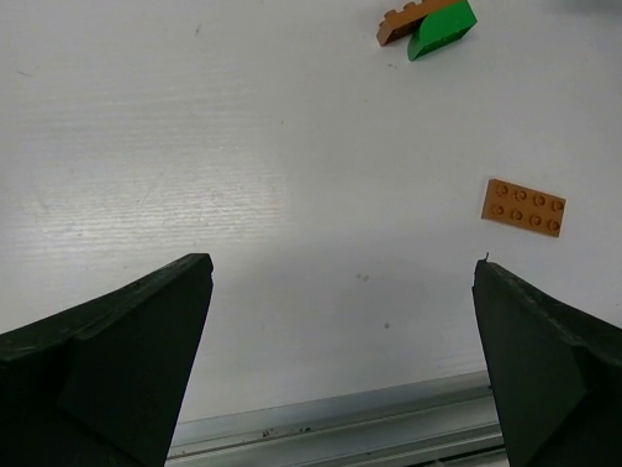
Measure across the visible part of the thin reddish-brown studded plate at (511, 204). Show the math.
True size ≈ 2.9 cm
Edges: (519, 227), (529, 189)
Apparent size = √((529 - 519)² + (227 - 189)²) = 39 px
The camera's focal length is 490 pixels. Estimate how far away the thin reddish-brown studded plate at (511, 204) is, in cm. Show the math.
Distance = focal length · true size / apparent size = 490 · 2.9 / 39 = 36.4 cm
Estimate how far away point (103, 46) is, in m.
0.329
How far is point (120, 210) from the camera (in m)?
0.326
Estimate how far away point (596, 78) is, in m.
0.402
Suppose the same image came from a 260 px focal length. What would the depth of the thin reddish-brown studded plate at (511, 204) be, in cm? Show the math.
Distance = focal length · true size / apparent size = 260 · 2.9 / 39 = 19.3 cm
